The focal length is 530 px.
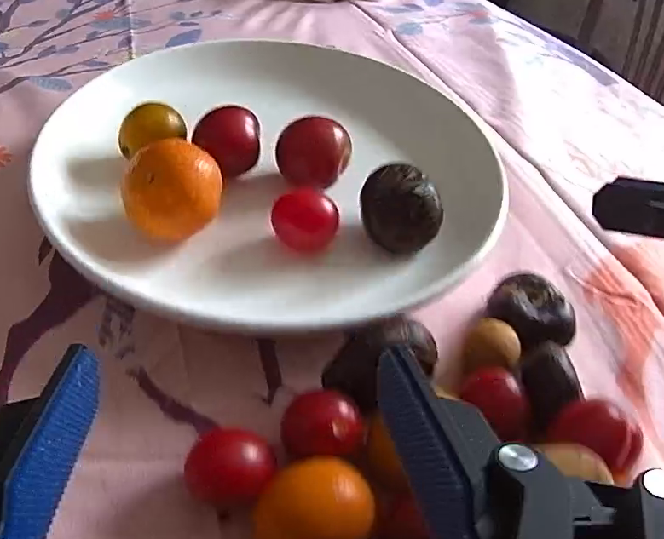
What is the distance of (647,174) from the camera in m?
0.364

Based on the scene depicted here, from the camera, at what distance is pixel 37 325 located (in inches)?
8.18

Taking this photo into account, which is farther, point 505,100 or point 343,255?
point 505,100

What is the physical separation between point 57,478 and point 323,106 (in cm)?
31.3

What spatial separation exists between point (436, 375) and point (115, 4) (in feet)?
1.706

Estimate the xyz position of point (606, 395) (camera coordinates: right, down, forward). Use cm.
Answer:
(13.0, 6.0, 21.8)

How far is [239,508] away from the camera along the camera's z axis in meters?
0.169

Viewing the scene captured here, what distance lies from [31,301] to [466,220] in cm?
21.8

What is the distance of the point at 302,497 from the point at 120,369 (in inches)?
3.94

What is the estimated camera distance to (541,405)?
19.1 centimetres

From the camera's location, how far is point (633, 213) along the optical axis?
172 mm

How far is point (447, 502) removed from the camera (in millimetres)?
81

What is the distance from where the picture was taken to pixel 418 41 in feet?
1.589

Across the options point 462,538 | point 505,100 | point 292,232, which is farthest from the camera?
point 505,100

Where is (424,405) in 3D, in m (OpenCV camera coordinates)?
(0.019, 0.027, 0.100)

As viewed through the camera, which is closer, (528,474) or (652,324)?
(528,474)

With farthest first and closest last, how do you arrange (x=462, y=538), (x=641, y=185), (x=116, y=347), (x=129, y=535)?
(x=116, y=347), (x=641, y=185), (x=129, y=535), (x=462, y=538)

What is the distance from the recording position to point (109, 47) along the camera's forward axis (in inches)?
16.73

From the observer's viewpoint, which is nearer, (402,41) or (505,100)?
(505,100)

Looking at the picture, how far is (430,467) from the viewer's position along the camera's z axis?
9.0 cm

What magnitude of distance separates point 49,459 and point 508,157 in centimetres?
33.6

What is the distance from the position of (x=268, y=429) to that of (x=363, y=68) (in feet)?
0.863

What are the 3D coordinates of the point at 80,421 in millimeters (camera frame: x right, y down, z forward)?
(-53, 34, 100)
